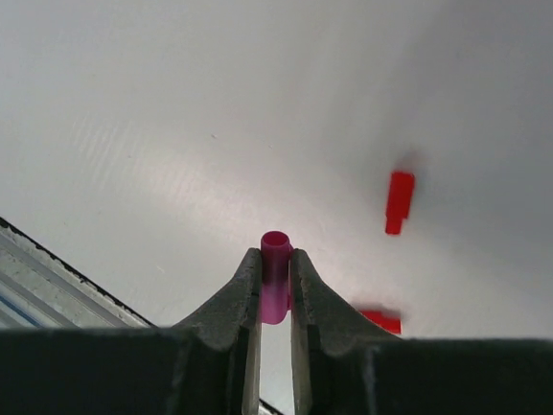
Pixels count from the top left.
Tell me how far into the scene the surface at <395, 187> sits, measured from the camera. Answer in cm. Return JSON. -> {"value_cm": 20}
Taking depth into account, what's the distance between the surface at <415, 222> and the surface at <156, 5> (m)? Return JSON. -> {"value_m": 0.19}
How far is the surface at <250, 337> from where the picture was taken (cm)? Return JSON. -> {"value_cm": 8}
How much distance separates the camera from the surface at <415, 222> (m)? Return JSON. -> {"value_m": 0.21}
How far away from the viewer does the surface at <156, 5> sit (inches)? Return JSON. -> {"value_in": 9}
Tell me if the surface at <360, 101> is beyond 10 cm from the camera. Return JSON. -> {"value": true}
